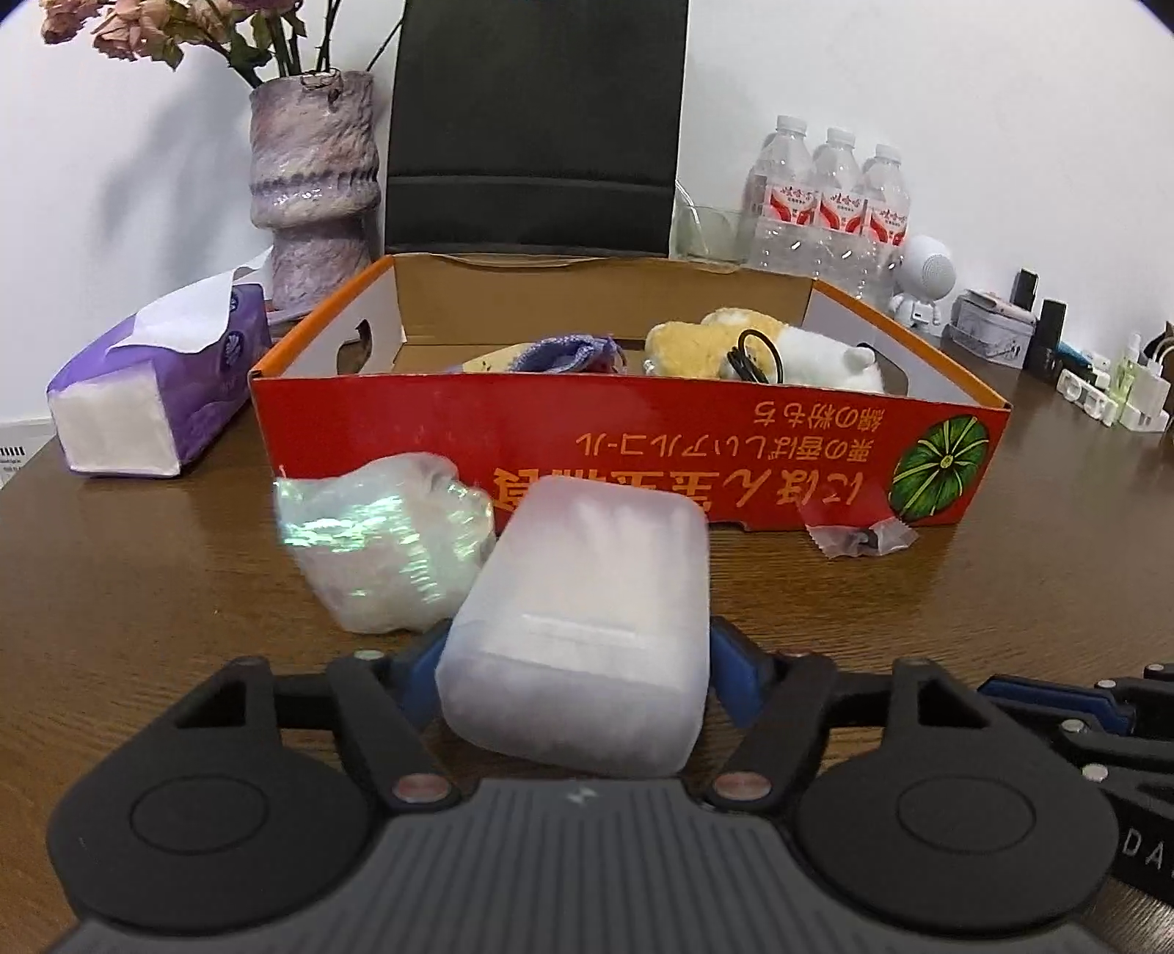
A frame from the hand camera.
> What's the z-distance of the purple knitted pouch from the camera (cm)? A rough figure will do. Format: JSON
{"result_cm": 20}
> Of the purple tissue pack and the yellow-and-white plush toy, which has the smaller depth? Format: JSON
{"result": "purple tissue pack"}
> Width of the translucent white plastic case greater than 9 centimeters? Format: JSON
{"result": false}
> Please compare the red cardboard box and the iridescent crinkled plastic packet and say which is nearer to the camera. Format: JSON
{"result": "iridescent crinkled plastic packet"}
